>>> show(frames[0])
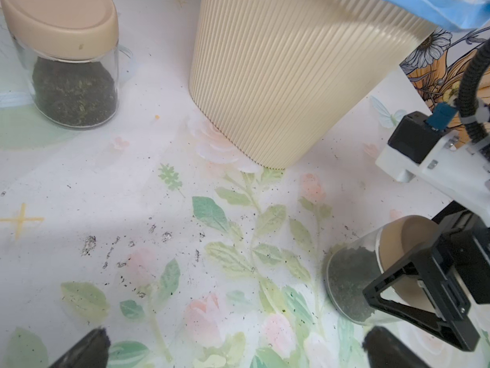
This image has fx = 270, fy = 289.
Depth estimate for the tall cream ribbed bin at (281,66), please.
0.257m

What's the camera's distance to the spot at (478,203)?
0.191m

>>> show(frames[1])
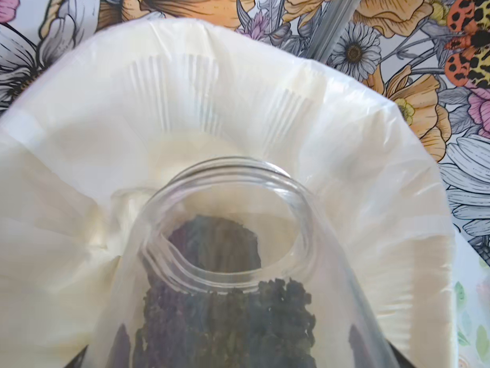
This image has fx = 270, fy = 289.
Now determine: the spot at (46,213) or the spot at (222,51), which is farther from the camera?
the spot at (222,51)

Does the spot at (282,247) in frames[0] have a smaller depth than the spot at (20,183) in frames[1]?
nope

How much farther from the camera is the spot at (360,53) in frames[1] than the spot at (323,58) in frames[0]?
0.386m

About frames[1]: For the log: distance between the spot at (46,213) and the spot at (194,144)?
0.154m

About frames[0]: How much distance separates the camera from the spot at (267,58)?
0.261m

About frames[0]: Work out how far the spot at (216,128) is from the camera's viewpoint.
0.365m

